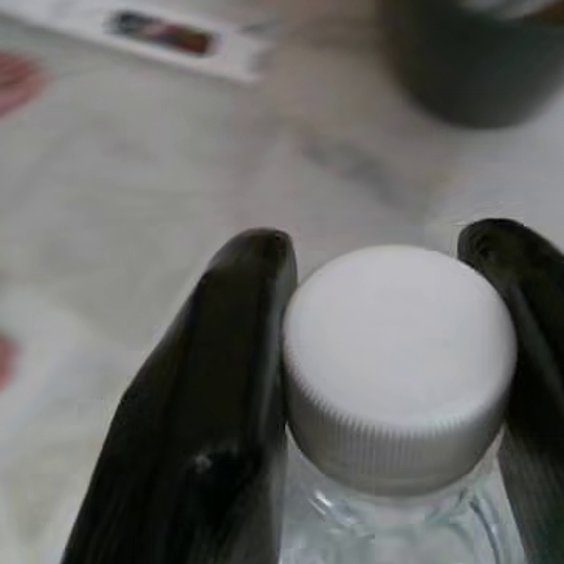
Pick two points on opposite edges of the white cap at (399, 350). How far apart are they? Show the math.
Real size: about 3.1 cm
Edges: (399, 247), (399, 495)
Size in pixels = 495 - 247 = 248 px
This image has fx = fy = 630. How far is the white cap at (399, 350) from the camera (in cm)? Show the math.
Distance from the camera = focal length * real size / size in pixels = 630 * 3.1 / 248 = 7.9 cm
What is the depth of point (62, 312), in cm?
73.4
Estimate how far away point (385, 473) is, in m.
0.071
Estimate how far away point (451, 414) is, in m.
0.067
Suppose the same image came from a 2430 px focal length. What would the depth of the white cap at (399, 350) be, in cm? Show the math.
Distance from the camera = focal length * real size / size in pixels = 2430 * 3.1 / 248 = 30.4 cm
